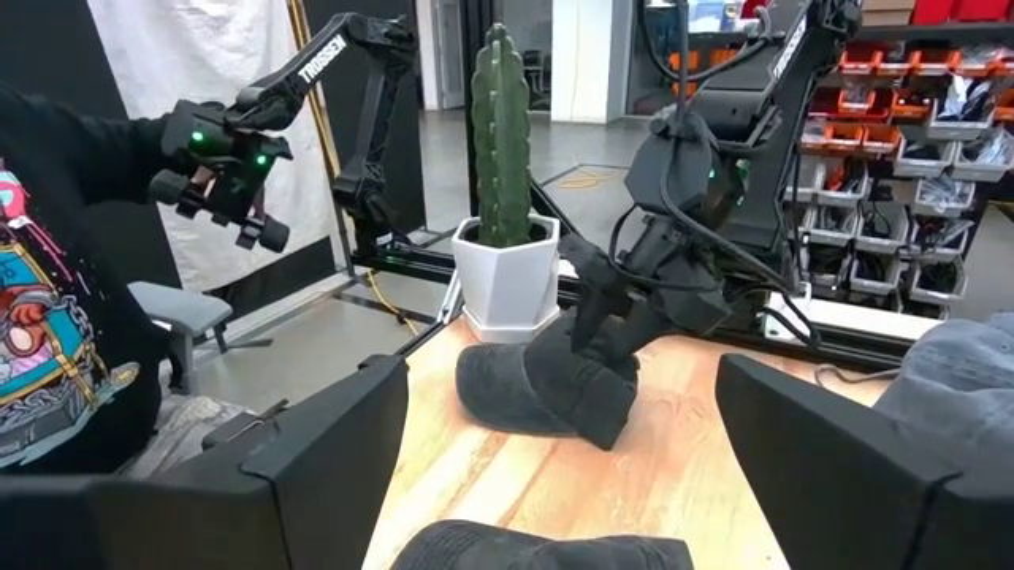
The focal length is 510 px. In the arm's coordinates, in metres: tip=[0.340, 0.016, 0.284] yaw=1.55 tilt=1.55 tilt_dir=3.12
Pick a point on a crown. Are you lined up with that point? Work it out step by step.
Crown: at (602, 357)
Spot straight below the gripper: below the image
Error right in the image: about 0.081 m
Error up in the image: about 0.355 m
Image right, in the arm's axes = (cos(yaw), sin(yaw)) = (cos(1.55), sin(1.55)) = (0.021, 1.000)
Image up, in the arm's axes = (-sin(yaw), cos(yaw)) = (-1.000, 0.021)
Move = error right * image right + error up * image up = 0.081 * (0.021, 1.000) + 0.355 * (-1.000, 0.021) = (-0.353, 0.088) m
Target = tip + move = (0.340, 0.016) + (-0.353, 0.088) = (-0.013, 0.104) m
Length of the move = sqrt((-0.353)^2 + 0.088^2) = 0.364 m
Lined up (within 0.02 m)? 0.364 >= 0.02, so no
